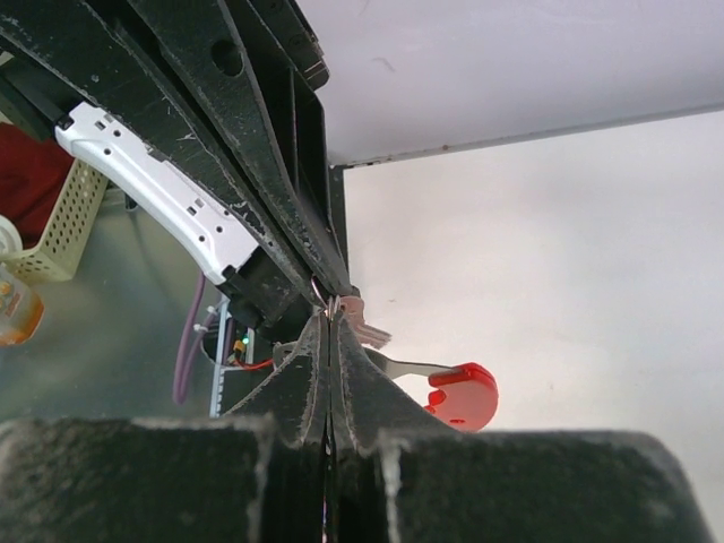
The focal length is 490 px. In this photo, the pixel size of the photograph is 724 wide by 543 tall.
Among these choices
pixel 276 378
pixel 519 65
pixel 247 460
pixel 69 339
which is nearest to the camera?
pixel 247 460

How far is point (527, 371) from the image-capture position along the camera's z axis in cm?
52.1

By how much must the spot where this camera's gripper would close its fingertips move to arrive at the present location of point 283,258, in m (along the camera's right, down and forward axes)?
(-0.015, -0.021, 0.003)

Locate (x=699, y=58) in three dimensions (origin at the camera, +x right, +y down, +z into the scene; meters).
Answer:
(0.458, -0.290, 0.683)

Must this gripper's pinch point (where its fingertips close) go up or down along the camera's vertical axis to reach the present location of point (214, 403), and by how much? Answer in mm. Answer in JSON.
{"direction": "down", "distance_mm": 132}

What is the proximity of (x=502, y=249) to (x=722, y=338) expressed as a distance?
0.777 ft

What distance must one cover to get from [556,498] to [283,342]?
1.757 ft

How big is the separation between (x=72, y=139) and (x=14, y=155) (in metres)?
0.469

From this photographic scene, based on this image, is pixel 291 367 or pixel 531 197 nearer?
pixel 291 367

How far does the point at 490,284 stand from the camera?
585 millimetres

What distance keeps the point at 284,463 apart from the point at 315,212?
0.126 metres

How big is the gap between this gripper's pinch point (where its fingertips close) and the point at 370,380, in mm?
56

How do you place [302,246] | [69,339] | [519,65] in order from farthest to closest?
[519,65], [69,339], [302,246]

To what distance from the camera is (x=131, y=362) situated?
585 millimetres

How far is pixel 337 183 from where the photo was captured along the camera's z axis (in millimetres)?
713

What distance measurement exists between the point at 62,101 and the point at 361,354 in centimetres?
40.6

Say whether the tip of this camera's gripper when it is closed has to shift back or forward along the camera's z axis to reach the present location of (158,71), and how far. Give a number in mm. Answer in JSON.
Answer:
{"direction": "back", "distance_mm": 27}

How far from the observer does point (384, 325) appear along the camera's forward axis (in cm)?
57.5

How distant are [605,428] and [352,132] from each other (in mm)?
513

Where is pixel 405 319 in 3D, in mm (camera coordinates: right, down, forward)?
(50, 56, 575)

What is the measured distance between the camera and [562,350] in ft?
1.735

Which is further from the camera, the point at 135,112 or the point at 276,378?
the point at 135,112

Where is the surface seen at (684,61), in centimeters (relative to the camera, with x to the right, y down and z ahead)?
(44.0, -28.7, 68.6)

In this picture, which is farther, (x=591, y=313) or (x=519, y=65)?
(x=519, y=65)

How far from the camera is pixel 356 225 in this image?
664 mm

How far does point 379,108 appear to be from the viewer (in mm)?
712

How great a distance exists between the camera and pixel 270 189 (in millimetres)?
141
